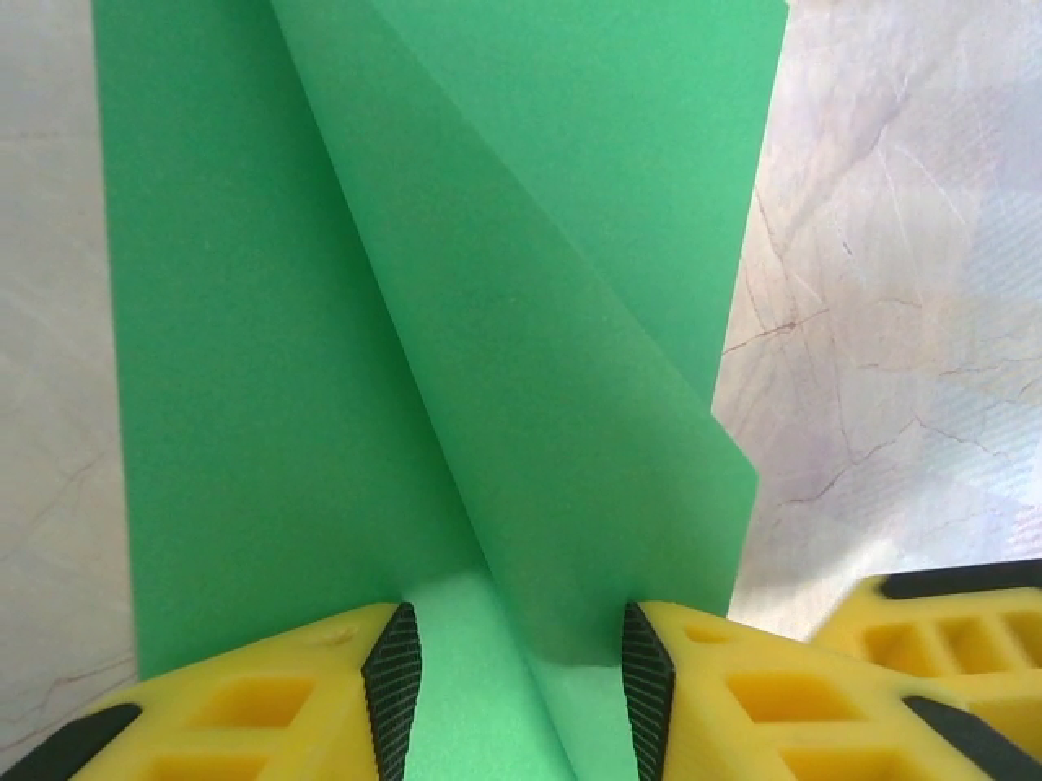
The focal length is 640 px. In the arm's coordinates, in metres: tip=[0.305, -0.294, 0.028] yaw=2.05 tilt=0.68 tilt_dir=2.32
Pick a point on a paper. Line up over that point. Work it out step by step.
Paper: at (279, 326)
Spot straight below the gripper: (506, 626)
Gap right in the image ≈ -0.026 m
Gap up in the image ≈ 0.047 m
Image right, in the arm's axes = (cos(yaw), sin(yaw)) = (cos(2.05), sin(2.05)) = (-0.461, 0.887)
Image up, in the arm's axes = (-sin(yaw), cos(yaw)) = (-0.887, -0.461)
Move = gap right × image right + gap up × image up = -0.026 × (-0.461, 0.887) + 0.047 × (-0.887, -0.461) = (-0.030, -0.045) m
Target = tip + move = (0.305, -0.294) + (-0.030, -0.045) = (0.275, -0.339) m
Distance to move = √((-0.030)² + (-0.045)²) = 0.054 m
Lined up to begin with (within 0.02 m)? 0.054 ≥ 0.02, so no
